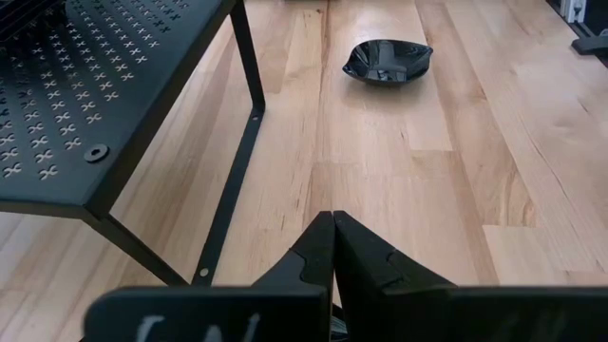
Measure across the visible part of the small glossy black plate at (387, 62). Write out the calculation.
True size ~ 9.4 cm
Edges: (347, 62), (428, 62)
Size in the image = 428 - 347 = 81 px
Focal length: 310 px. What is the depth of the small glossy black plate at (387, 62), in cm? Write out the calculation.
Depth = focal length * true size / size in the image = 310 * 9.4 / 81 = 36.0 cm
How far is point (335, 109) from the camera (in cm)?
34.3
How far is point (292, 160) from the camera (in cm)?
30.2
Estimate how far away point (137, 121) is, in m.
0.139
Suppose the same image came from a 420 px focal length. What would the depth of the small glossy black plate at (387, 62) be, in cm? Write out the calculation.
Depth = focal length * true size / size in the image = 420 * 9.4 / 81 = 48.7 cm
